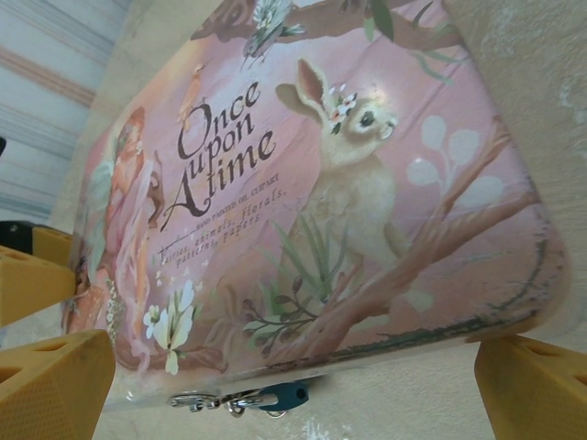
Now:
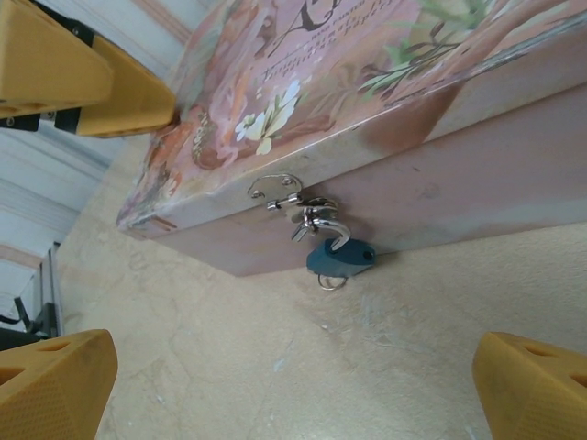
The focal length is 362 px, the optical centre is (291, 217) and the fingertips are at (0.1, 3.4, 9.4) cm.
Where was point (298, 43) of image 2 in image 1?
[185, 227]
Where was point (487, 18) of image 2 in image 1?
[334, 296]
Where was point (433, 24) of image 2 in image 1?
[294, 275]
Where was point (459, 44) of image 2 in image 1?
[315, 317]
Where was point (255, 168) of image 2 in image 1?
[167, 390]
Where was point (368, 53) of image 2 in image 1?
[246, 282]
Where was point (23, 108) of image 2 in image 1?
out of view
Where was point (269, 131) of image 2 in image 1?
[173, 342]
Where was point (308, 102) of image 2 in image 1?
[203, 320]
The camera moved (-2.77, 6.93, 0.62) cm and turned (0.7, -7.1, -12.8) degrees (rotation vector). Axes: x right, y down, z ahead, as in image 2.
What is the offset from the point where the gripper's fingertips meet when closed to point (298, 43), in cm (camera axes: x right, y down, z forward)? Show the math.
Match in image 1: (185, 227)
Lens distortion: small
Without the rotation = (185, 227) rotated by (-0.7, 7.1, 12.8) degrees = (232, 213)
Disparity in y = 213 - 43 = 170 px
Pixels from centre = 213 - 217 = -4 px
Depth = (focal length * move down - pixels from centre * move ahead) / disparity = (362 * 6.93 - (-4) * 0.62) / 170 = (2508.66 - (-2.48)) / 170 = 2511.14 / 170 = 14.8 cm
Right of the camera = (x - centre x) * depth / focal length = (298 - 291) * 14.8 / 362 = 0.3 cm
Down from the camera = (y - centre y) * depth / focal length = (43 - 217) * 14.8 / 362 = -7.1 cm
Offset = (right, down, depth) - fingertips = (0.3, -7.1, 14.8) - (0.1, 3.4, 9.4) = (0.2, -10.5, 5.4) cm
Between the fingers? no
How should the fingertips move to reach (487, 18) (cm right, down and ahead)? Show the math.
Match in image 1: (334, 296)
Lens distortion: small
Without the rotation = (334, 296) rotated by (-0.7, 7.1, 12.8) degrees = (361, 315)
Disparity in y = 315 - 18 = 297 px
Pixels from centre = 315 - 217 = 98 px
Depth = (focal length * move down - pixels from centre * move ahead) / disparity = (362 * 6.93 - 98 * 0.62) / 297 = (2508.66 - 60.76) / 297 = 2447.9 / 297 = 8.2 cm
Right of the camera = (x - centre x) * depth / focal length = (487 - 291) * 8.2 / 362 = 4.4 cm
Down from the camera = (y - centre y) * depth / focal length = (18 - 217) * 8.2 / 362 = -4.5 cm
Offset = (right, down, depth) - fingertips = (4.4, -4.5, 8.2) - (0.1, 3.4, 9.4) = (4.3, -7.9, -1.2) cm
Between the fingers? no
